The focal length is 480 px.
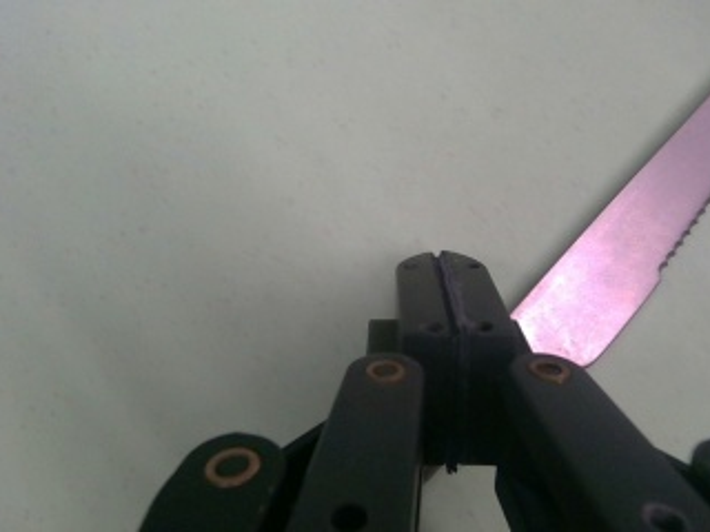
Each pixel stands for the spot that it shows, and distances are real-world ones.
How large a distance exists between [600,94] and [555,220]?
33 mm

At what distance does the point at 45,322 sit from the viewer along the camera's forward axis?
121 millimetres

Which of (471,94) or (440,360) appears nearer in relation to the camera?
(440,360)

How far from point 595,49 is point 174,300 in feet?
0.387

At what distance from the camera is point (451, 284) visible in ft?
0.280

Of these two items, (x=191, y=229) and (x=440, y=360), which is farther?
(x=191, y=229)

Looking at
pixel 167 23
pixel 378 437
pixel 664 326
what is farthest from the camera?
pixel 167 23

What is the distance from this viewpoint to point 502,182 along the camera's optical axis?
0.367 feet

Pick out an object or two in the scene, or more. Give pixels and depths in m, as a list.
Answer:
- serrated knife blade (655, 233): 0.106 m

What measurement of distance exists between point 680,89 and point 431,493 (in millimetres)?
111

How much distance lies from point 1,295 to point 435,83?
0.117 m

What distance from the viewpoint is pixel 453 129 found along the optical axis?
4.51 inches

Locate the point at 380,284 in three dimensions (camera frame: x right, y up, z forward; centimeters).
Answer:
(0.6, -0.4, 11.3)

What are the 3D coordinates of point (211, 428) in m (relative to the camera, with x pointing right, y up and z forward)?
(-0.033, -0.038, 0.114)

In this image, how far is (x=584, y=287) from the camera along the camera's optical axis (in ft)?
0.351

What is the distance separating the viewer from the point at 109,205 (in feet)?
0.401

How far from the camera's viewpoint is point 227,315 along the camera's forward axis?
0.116 m

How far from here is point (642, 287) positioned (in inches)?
4.16
